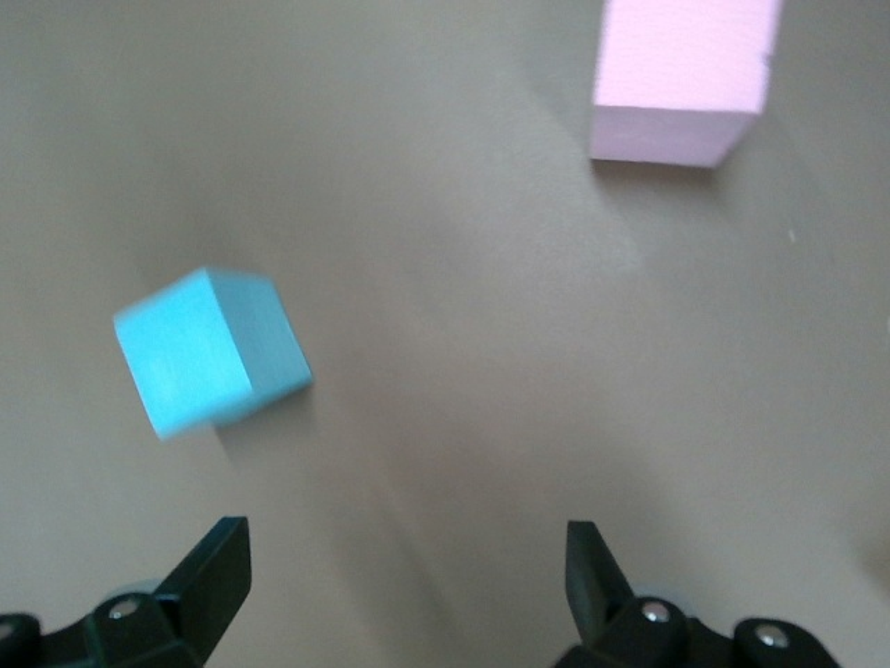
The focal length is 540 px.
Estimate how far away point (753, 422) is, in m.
0.252
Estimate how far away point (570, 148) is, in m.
0.272
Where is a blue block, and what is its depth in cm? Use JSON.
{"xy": [212, 348], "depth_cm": 25.2}
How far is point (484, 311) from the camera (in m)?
0.282
